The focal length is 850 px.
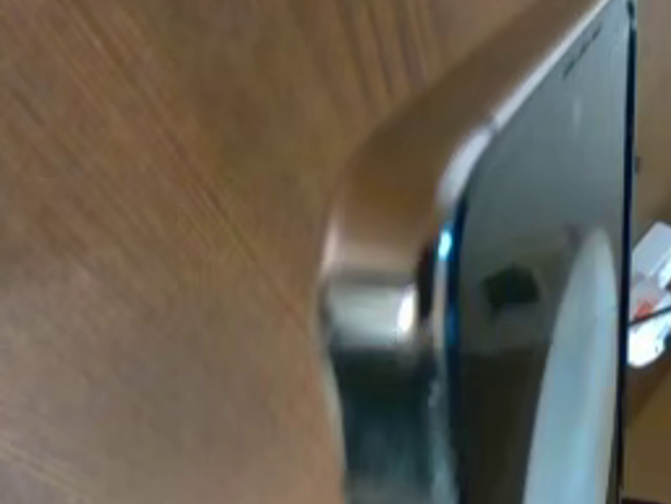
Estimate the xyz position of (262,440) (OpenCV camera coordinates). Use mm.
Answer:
(-32, 86, 397)

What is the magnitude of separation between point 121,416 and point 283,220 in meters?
0.09

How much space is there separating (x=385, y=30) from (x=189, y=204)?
0.309 ft

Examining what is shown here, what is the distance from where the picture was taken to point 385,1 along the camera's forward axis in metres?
0.31

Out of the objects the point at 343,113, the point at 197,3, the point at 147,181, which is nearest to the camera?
the point at 197,3

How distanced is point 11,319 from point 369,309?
226 millimetres

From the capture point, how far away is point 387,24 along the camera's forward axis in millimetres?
315

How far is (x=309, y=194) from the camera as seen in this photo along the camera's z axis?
33.2 centimetres

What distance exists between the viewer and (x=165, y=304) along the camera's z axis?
12.12 inches

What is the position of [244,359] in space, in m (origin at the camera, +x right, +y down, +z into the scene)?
(-0.035, 0.044, 0.355)

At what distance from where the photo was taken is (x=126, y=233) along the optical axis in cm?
28.1

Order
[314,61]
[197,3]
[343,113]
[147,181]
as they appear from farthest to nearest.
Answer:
[343,113] → [314,61] → [147,181] → [197,3]

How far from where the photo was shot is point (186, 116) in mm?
273

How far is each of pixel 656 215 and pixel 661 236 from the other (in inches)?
0.68

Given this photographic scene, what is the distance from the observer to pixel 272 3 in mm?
274

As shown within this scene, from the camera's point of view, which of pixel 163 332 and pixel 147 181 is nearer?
pixel 147 181

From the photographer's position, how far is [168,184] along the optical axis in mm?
282

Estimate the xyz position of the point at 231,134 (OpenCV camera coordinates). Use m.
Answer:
(-0.032, -0.037, 0.290)

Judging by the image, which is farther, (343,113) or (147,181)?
(343,113)

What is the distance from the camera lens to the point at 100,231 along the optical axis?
27.3 centimetres

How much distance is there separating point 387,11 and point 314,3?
1.41 inches

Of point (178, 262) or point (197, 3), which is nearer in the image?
point (197, 3)

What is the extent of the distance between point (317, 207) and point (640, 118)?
11.02 inches
